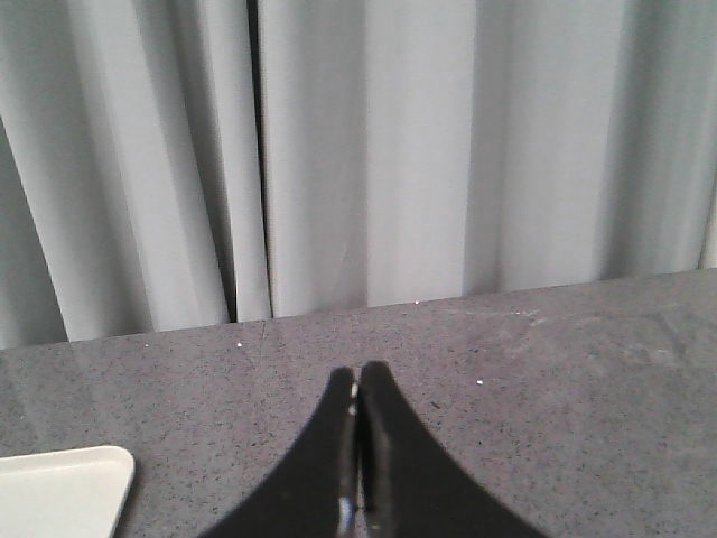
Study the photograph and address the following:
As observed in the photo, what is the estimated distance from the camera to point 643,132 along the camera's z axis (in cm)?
67.3

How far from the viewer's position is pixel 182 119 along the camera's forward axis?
57.6 centimetres

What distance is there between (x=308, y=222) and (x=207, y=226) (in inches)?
4.51

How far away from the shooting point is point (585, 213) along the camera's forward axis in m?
0.675

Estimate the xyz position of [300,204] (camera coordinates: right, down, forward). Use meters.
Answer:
(-0.061, -0.058, 0.621)

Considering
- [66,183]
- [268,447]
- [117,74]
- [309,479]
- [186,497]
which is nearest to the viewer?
[309,479]

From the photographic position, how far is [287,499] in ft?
0.225

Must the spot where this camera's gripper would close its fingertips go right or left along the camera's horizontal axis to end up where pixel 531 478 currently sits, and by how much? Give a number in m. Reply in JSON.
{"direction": "right", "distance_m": 0.131}

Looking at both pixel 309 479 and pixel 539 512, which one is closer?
pixel 309 479

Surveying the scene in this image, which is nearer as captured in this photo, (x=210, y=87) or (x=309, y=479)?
(x=309, y=479)

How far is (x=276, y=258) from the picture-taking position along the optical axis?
0.644 meters

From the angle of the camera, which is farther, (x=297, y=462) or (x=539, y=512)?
(x=539, y=512)

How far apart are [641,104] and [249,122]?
454mm

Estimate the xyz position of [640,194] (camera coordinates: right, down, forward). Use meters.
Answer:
(0.363, -0.079, 0.708)

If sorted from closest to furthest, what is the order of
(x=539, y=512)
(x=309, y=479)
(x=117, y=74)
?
(x=309, y=479)
(x=539, y=512)
(x=117, y=74)

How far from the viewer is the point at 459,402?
50.3 cm

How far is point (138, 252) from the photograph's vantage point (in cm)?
64.9

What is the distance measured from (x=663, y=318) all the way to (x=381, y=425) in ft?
2.020

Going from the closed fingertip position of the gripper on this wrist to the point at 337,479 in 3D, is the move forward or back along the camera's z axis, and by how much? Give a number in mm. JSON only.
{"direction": "back", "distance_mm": 44}

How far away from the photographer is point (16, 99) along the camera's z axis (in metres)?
0.545

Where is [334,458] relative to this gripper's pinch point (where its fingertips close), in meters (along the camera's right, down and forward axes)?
(-0.006, -0.003, -0.039)

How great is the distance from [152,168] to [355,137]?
22.5cm

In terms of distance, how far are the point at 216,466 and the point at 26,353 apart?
1.074 feet

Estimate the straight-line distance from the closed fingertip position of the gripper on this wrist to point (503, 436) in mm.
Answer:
384

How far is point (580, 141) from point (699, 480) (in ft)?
1.247

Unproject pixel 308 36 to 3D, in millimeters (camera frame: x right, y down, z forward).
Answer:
(-47, -223, 564)

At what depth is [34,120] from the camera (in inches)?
22.04
